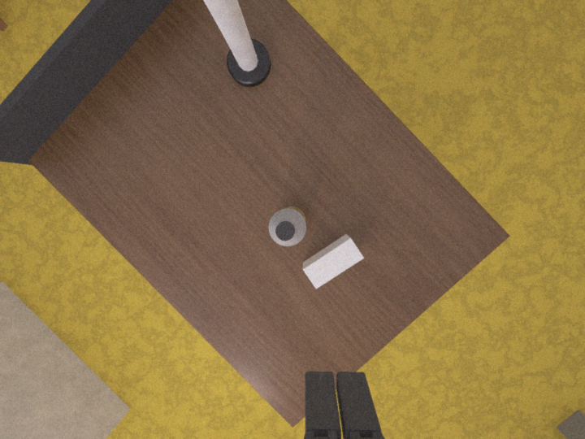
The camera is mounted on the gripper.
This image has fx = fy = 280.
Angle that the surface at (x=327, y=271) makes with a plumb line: 90 deg
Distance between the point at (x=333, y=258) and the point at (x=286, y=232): 161 mm
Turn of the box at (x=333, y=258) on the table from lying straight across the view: 34 deg
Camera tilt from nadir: 5 deg
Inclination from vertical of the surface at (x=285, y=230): 90 deg
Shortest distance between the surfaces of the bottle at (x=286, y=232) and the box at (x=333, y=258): 57 mm
